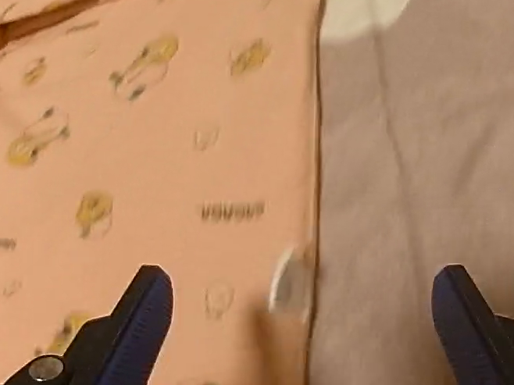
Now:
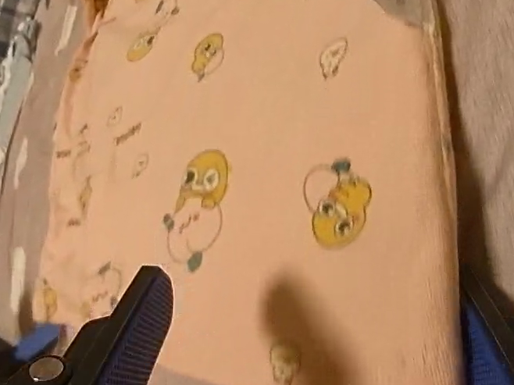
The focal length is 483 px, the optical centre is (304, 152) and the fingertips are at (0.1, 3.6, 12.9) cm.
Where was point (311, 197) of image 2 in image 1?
out of view
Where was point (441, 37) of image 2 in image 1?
[310, 317]
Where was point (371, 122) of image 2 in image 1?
[240, 368]
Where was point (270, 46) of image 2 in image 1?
[159, 249]
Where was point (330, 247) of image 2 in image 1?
out of view
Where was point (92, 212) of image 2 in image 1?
out of view
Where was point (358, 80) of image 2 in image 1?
[236, 332]
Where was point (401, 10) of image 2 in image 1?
[285, 303]
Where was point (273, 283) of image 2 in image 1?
out of view
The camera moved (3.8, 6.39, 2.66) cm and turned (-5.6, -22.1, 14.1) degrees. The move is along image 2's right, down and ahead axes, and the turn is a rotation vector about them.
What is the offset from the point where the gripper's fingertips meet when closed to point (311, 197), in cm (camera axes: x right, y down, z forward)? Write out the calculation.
Match in image 1: out of view, so can't triangulate
Estimated depth ≈ 14.2 cm
Right of the camera = (x − centre x) × depth ÷ focal length = (311 − 304) × 14.2 ÷ 483 = 0.2 cm
Down from the camera = (y − centre y) × depth ÷ focal length = (197 − 152) × 14.2 ÷ 483 = 1.3 cm
From the fingertips = (right, down, depth) − fingertips = (0.2, 1.3, 14.2) − (0.1, 3.6, 12.9) = (0.1, -2.3, 1.3) cm
Is that point where the fingertips would close? no
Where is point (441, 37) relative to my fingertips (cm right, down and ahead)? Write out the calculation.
Match in image 1: (310, 317)
Lens distortion: small
With the camera's turn undone = (310, 317) rotated by (5.6, 22.1, -14.1) degrees = (541, 248)
Shift in y = 248 − 37 = 211 px
Pixels from centre = 248 − 152 = 96 px
Depth = (focal length × move down − pixels from centre × move ahead) ÷ shift = (483 × 6.39 − 96 × 2.66) ÷ 211 = (3086.37 − 255.36) ÷ 211 = 2831.01 ÷ 211 = 13.4 cm
Right of the camera ≈ 4.0 cm
Down from the camera ≈ -3.4 cm
From the fingertips = (right, down, depth) − fingertips = (4.0, -3.4, 13.4) − (0.1, 3.6, 12.9) = (3.9, -7.0, 0.5) cm
Is that point where the fingertips would close? no
